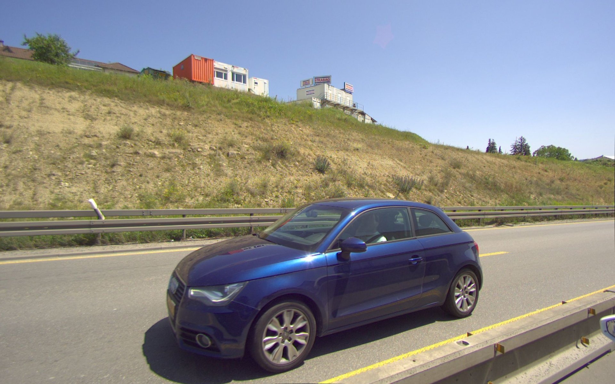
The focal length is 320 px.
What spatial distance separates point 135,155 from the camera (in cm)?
1441

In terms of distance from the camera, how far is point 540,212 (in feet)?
63.1

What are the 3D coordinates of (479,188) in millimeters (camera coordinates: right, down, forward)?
(13597, -450, 25195)

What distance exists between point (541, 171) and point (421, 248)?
4202cm

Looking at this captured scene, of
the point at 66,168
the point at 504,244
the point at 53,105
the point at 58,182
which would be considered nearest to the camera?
the point at 504,244

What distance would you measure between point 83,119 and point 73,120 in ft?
1.62

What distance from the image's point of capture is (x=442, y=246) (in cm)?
368

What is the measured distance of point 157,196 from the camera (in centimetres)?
1230

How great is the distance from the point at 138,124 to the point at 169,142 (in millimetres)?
2262

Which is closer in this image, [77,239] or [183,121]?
[77,239]

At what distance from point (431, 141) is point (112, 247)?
32382 millimetres

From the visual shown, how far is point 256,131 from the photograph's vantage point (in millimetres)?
20233

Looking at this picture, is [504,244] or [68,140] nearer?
[504,244]

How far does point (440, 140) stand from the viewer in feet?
110

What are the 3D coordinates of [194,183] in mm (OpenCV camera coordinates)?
(-5077, -441, 13857)

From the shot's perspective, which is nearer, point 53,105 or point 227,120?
point 53,105

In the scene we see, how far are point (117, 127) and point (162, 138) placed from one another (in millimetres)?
2253

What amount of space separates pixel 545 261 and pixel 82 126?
60.9 ft

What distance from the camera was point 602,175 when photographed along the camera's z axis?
4503 centimetres

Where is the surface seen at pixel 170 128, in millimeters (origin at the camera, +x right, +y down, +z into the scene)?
(-7402, -3364, 16716)

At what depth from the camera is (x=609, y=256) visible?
772 centimetres

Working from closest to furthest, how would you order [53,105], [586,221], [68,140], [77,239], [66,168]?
[77,239], [66,168], [68,140], [53,105], [586,221]

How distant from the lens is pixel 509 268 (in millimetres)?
6361
